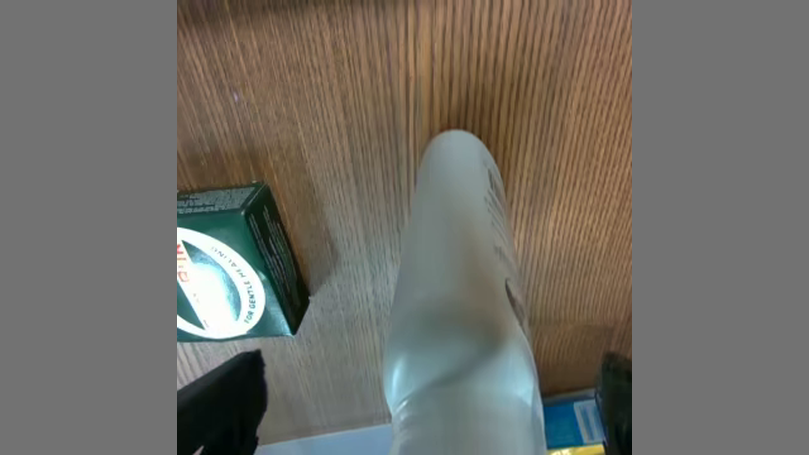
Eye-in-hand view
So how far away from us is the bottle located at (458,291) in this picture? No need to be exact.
3 inches.
